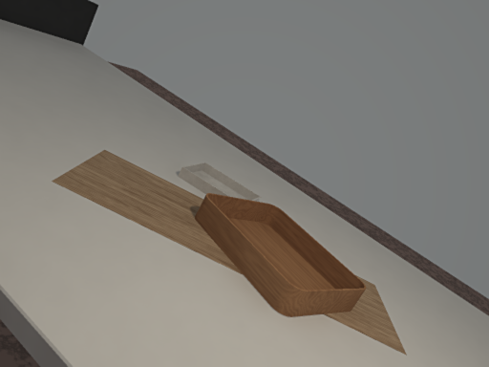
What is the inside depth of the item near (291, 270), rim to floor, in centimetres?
4.4 cm
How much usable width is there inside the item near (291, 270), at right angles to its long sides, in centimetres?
20.0 cm
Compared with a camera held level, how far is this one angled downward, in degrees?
16 degrees
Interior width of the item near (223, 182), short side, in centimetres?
11.4 cm
